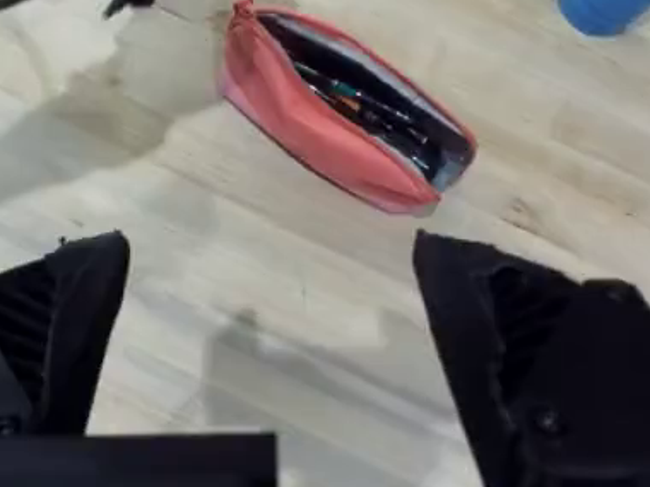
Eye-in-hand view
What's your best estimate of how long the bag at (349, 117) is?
Roughly 22.2 centimetres at its longest.
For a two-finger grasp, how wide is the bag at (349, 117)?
Around 10.2 centimetres, I'd say.
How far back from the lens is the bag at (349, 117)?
Depth: 51.0 centimetres.
